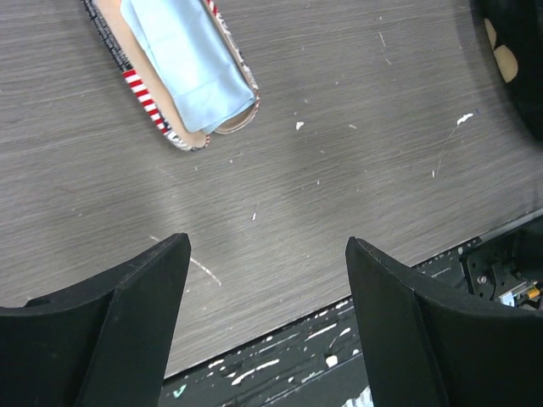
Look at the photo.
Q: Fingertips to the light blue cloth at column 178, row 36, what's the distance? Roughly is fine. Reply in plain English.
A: Measured at the fingertips, my distance to the light blue cloth is 230 mm.
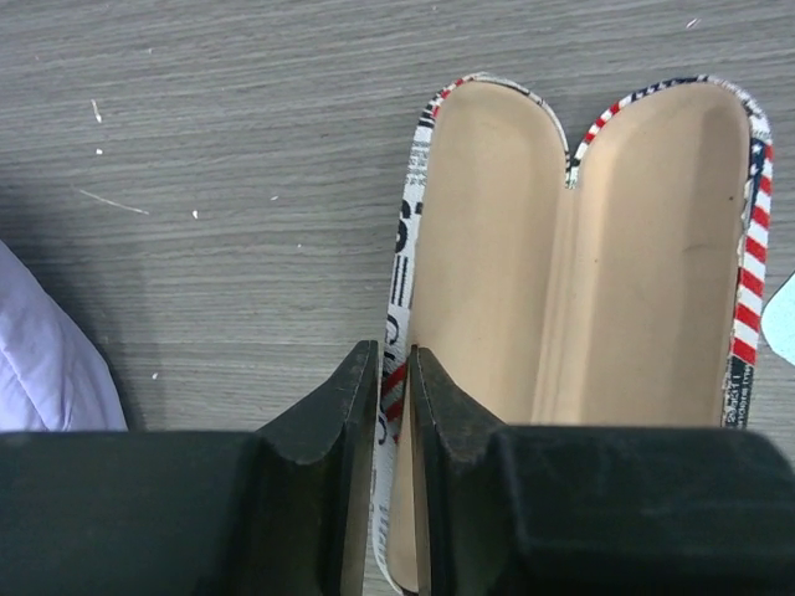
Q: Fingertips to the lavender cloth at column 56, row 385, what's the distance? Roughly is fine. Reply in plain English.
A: Measured at the fingertips, my distance to the lavender cloth is 127 mm.
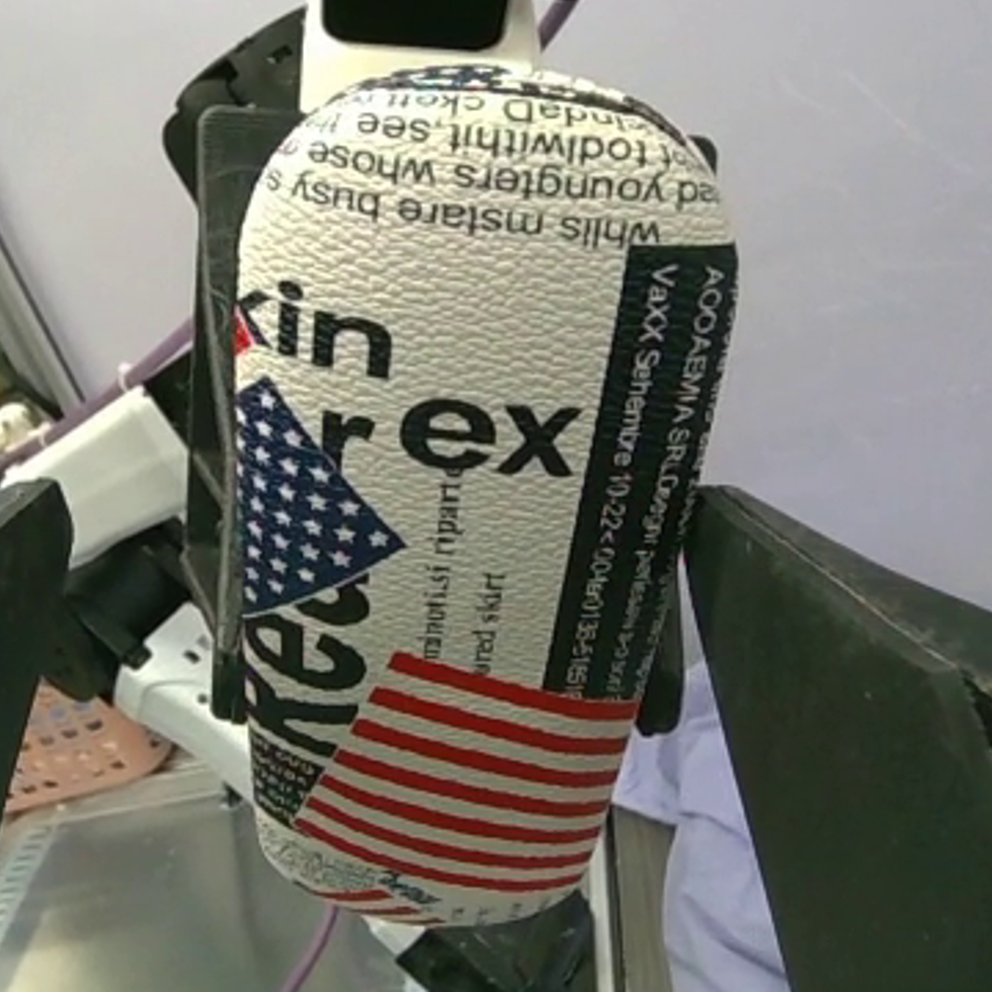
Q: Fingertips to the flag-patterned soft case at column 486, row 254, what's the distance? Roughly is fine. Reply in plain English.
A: Measured at the fingertips, my distance to the flag-patterned soft case is 43 mm.
